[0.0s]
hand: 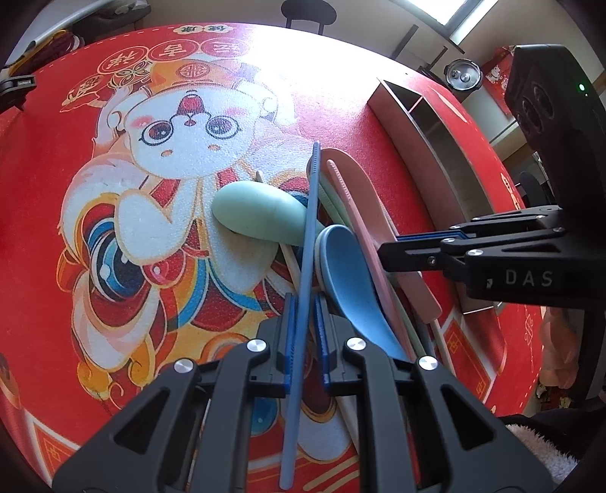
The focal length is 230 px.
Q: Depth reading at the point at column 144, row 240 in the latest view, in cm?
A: 11.5 cm
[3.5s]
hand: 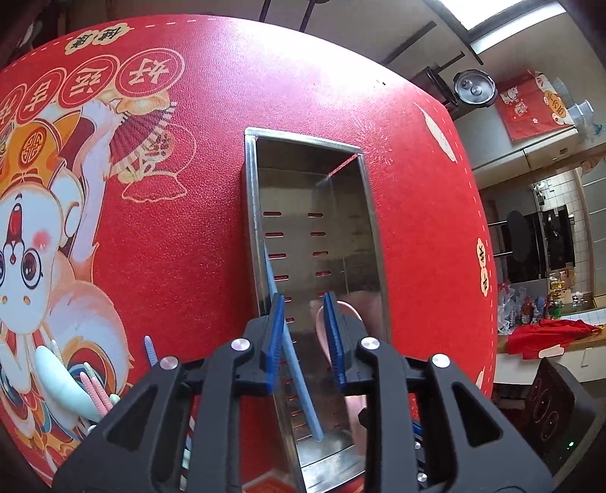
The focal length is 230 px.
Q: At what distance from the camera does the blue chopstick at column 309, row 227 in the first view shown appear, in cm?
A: 12.9 cm
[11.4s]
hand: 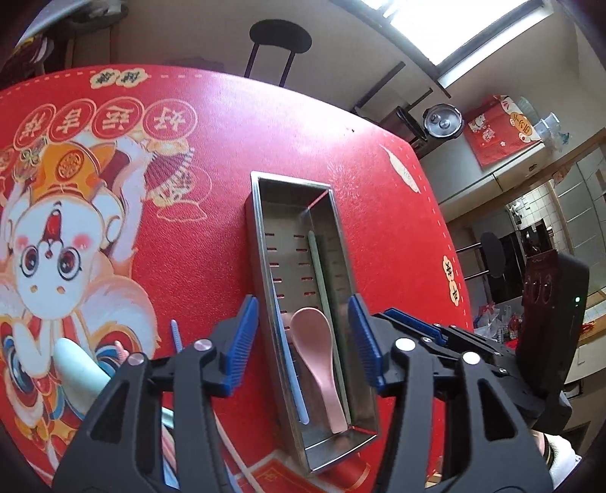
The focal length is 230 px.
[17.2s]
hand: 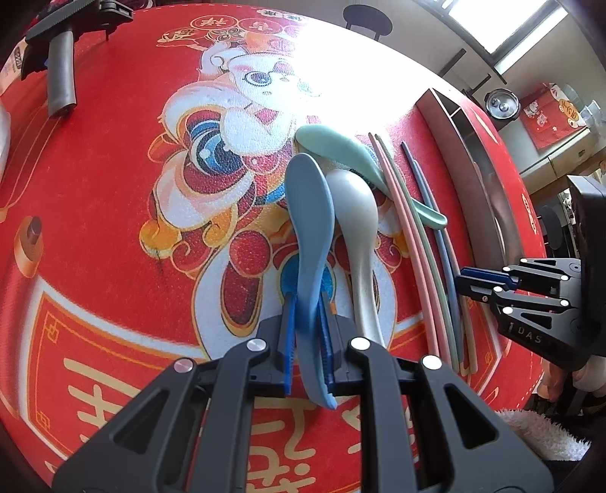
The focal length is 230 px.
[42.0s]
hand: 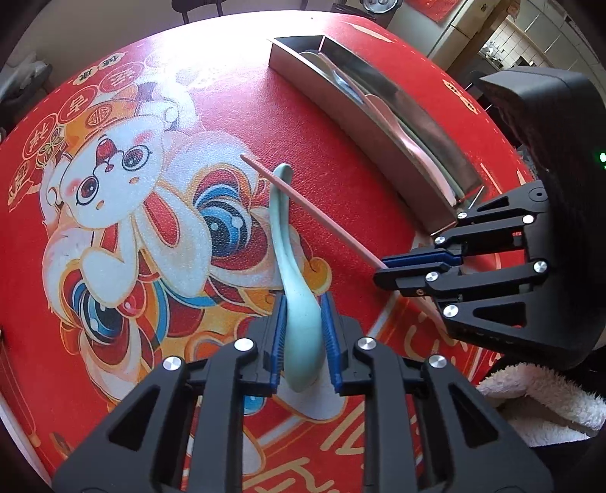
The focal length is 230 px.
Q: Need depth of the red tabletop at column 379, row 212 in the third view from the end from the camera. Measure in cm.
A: 36.9 cm
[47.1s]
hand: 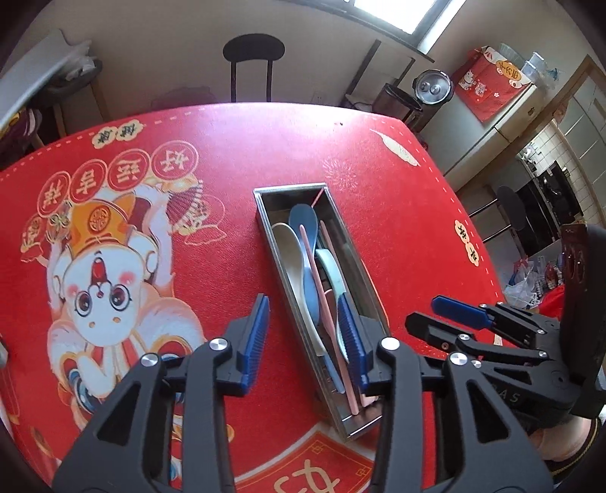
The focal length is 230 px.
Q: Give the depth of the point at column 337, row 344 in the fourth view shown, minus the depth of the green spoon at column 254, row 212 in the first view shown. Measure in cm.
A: -5.0 cm
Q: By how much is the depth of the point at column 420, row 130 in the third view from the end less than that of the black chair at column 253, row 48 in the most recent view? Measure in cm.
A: 34.6 cm
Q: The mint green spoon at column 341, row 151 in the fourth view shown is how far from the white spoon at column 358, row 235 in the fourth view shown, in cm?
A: 6.7 cm
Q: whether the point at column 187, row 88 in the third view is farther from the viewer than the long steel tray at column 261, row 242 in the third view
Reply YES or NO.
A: YES
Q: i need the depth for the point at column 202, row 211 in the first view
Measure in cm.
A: 13.4 cm
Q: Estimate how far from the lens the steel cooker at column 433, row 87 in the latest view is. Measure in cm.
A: 105.8 cm
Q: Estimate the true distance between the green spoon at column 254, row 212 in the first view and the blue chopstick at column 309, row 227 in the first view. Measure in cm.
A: 3.2 cm
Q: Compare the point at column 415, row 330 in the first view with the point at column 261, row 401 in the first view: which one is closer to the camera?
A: the point at column 261, row 401 in the first view
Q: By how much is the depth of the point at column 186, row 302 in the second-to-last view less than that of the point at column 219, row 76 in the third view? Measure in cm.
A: 16.5 cm
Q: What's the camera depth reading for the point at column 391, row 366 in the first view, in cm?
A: 6.4 cm
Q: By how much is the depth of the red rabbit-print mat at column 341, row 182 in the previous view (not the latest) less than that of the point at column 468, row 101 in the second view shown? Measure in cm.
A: 69.1 cm
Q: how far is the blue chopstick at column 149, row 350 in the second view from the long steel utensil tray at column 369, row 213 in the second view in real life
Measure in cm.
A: 18.3 cm
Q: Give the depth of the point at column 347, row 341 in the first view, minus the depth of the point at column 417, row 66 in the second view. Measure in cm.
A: -89.9 cm
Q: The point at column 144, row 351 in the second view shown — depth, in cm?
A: 11.5 cm
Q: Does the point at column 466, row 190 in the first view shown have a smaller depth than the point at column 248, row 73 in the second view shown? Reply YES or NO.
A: NO
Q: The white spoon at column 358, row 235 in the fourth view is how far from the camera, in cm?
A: 14.5 cm
